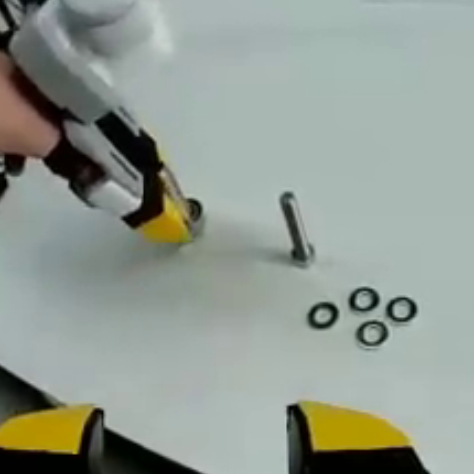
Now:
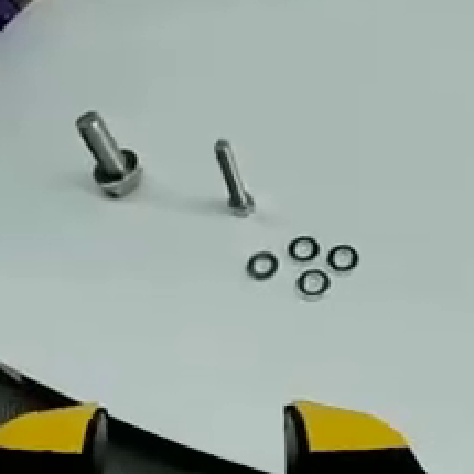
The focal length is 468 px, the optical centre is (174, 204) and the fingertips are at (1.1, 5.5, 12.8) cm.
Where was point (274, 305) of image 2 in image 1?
[333, 355]
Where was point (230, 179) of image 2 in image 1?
[294, 230]
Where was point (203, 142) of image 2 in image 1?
[269, 193]
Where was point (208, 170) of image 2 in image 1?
[273, 221]
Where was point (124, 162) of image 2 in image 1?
[189, 210]
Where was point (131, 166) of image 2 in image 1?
[195, 215]
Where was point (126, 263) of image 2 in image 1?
[188, 310]
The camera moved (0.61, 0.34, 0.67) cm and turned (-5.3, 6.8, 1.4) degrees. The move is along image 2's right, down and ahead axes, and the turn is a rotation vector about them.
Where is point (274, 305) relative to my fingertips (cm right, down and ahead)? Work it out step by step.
Match in image 1: (333, 355)
Lens distortion: too large to triangulate
Depth by eye ≈ 25.9 cm
Right of the camera ≈ 5.7 cm
Down from the camera ≈ 5.8 cm
From the fingertips = (right, down, depth) − fingertips = (5.7, 5.8, 25.9) − (1.1, 5.5, 12.8) = (4.6, 0.3, 13.1) cm
Between the fingers? no
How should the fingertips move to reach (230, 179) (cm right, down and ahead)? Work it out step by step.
Match in image 1: (294, 230)
Lens distortion: small
With the camera's turn undone = (294, 230) rotated by (5.3, -6.8, -1.4) degrees = (236, 184)
Shift in x = 236 − 230 = 6 px, too small to triangulate
Depth by eye ≈ 28.6 cm
Right of the camera = (x − centre x) × depth ÷ focal length = (230 − 174) × 28.6 ÷ 468 = 3.4 cm
Down from the camera = (y − centre y) × depth ÷ focal length = (179 − 204) × 28.6 ÷ 468 = -1.5 cm
From the fingertips = (right, down, depth) − fingertips = (3.4, -1.5, 28.6) − (1.1, 5.5, 12.8) = (2.3, -7.0, 15.8) cm
Between the fingers? no
